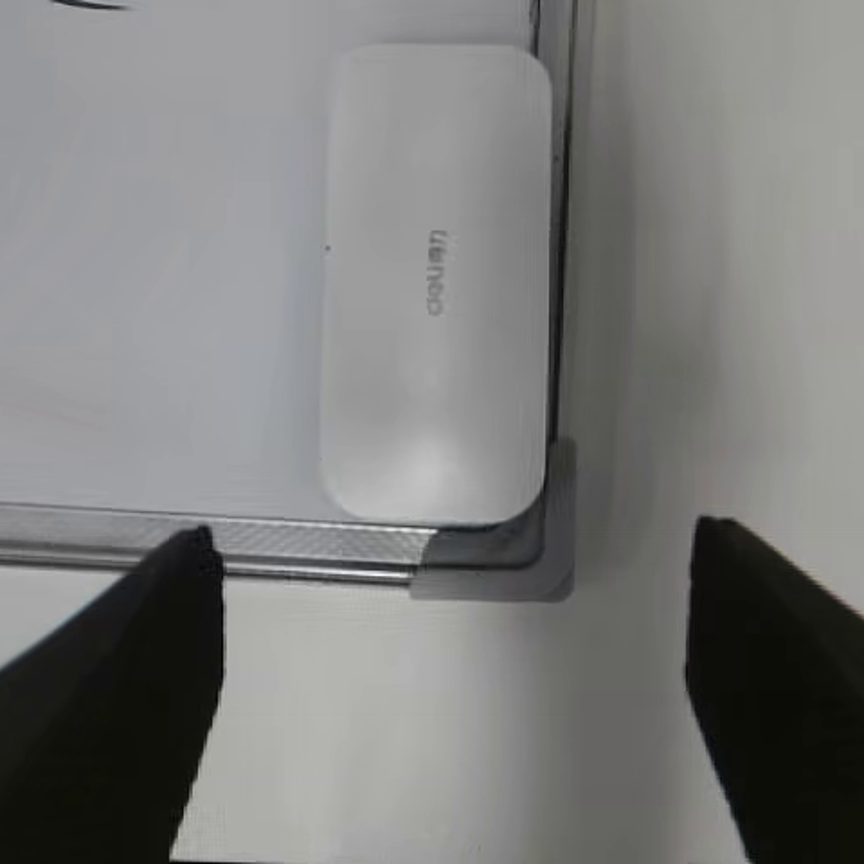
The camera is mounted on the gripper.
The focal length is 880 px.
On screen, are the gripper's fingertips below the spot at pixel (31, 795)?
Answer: no
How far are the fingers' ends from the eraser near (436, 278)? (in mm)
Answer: 132 mm
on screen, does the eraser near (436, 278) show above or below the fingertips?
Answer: above
